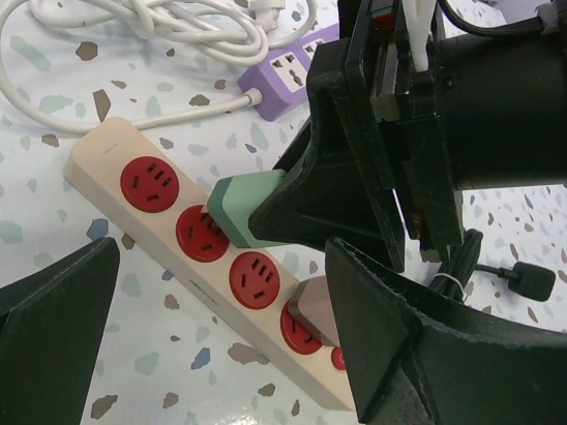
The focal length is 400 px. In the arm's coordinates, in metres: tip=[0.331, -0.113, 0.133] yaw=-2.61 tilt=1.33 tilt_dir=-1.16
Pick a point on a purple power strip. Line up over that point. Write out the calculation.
Purple power strip: at (262, 76)
Going straight down, the gripper lands at: (136, 299)
Gap right in the picture ~ 0.075 m
Gap up in the picture ~ 0.180 m
Picture right, in the arm's axes = (cos(yaw), sin(yaw)) = (cos(-2.61), sin(-2.61)) = (-0.862, -0.507)
Picture up, in the arm's axes = (-sin(yaw), cos(yaw)) = (0.507, -0.862)
Move = gap right * picture right + gap up * picture up = 0.075 * (-0.862, -0.507) + 0.180 * (0.507, -0.862) = (0.027, -0.193) m
New position = tip + move = (0.331, -0.113) + (0.027, -0.193) = (0.358, -0.306) m
Distance to move = sqrt(0.027**2 + (-0.193)**2) = 0.195 m
Lined up before the move (within 0.02 m)? 0.195 >= 0.02, so no
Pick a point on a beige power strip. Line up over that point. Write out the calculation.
Beige power strip: at (115, 167)
Going straight down, the gripper lands at: (136, 299)
Gap right in the picture ~ -0.028 m
Gap up in the picture ~ 0.070 m
Picture right, in the arm's axes = (cos(yaw), sin(yaw)) = (cos(-2.61), sin(-2.61)) = (-0.862, -0.507)
Picture up, in the arm's axes = (-sin(yaw), cos(yaw)) = (0.507, -0.862)
Move = gap right * picture right + gap up * picture up = -0.028 * (-0.862, -0.507) + 0.070 * (0.507, -0.862) = (0.060, -0.046) m
New position = tip + move = (0.331, -0.113) + (0.060, -0.046) = (0.391, -0.159) m
Distance to move = sqrt(0.060**2 + (-0.046)**2) = 0.076 m
Lined up before the move (within 0.02 m)? 0.076 >= 0.02, so no
